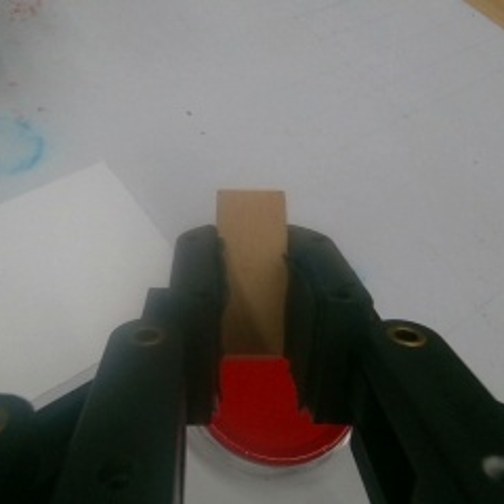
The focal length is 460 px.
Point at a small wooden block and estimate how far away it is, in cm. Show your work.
Pixel: (253, 229)
Endpoints: (252, 192), (252, 353)
Size in pixels = 353 - 192 = 161 px
Physical size ~ 3.6 cm
Distance = focal length * physical size / size in pixels = 460 * 3.6 / 161 = 10.3 cm
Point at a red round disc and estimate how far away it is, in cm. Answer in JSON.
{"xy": [267, 431], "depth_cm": 18.0}
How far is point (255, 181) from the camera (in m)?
0.26
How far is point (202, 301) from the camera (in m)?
0.08
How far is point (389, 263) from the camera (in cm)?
24.2
